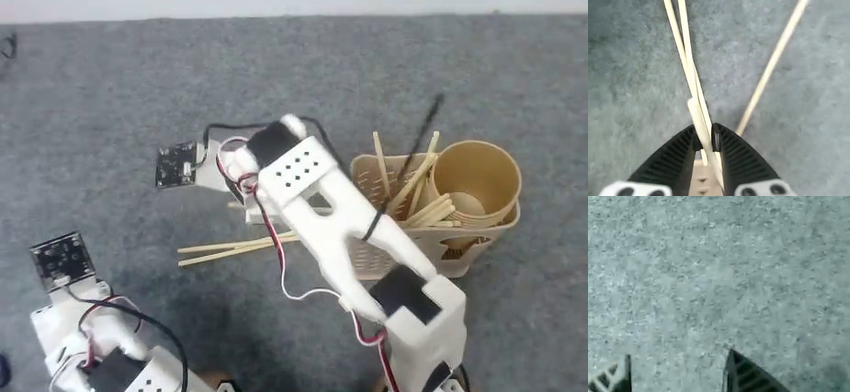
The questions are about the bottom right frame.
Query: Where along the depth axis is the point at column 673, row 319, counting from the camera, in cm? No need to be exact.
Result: 19 cm
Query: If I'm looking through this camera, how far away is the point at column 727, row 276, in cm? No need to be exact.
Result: 19 cm
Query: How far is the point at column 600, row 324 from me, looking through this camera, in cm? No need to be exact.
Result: 20 cm
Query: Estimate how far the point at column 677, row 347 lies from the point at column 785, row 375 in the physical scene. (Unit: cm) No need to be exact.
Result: 5 cm
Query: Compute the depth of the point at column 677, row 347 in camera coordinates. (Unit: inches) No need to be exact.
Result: 7 in
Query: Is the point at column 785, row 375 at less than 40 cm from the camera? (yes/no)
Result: yes
